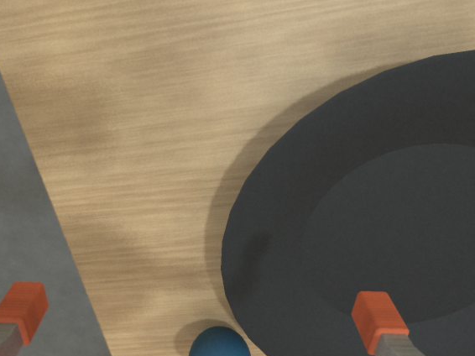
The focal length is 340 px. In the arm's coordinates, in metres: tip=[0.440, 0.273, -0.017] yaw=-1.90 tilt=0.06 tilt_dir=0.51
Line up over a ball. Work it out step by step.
Ball: pixel (219, 346)
Going straight down, the gripper lands at: (210, 189)
Offset right in the image ≈ 0.009 m
Offset up in the image ≈ -0.092 m
Image right, in the arm's axes = (cos(yaw), sin(yaw)) = (cos(-1.90), sin(-1.90)) = (-0.323, -0.946)
Image up, in the arm's axes = (-sin(yaw), cos(yaw)) = (0.946, -0.323)
Move = offset right × image right + offset up × image up = 0.009 × (-0.323, -0.946) + (-0.092) × (0.946, -0.323) = (-0.090, 0.021) m
New position = tip + move = (0.440, 0.273) + (-0.090, 0.021) = (0.350, 0.294) m
Distance to move = √((-0.090)² + 0.021²) = 0.092 m
Lined up before the move (within 0.02 m)? 0.092 ≥ 0.02, so no
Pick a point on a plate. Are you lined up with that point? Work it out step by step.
Plate: pixel (362, 219)
Going straight down, the gripper lands at: (210, 189)
Offset right in the image ≈ 0.083 m
Offset up in the image ≈ -0.012 m
Image right, in the arm's axes = (cos(yaw), sin(yaw)) = (cos(-1.90), sin(-1.90)) = (-0.323, -0.946)
Image up, in the arm's axes = (-sin(yaw), cos(yaw)) = (0.946, -0.323)
Move = offset right × image right + offset up × image up = 0.083 × (-0.323, -0.946) + (-0.012) × (0.946, -0.323) = (-0.038, -0.075) m
New position = tip + move = (0.440, 0.273) + (-0.038, -0.075) = (0.402, 0.198) m
Distance to move = √((-0.038)² + (-0.075)²) = 0.084 m
Lined up (within 0.02 m)? 0.084 ≥ 0.02, so no
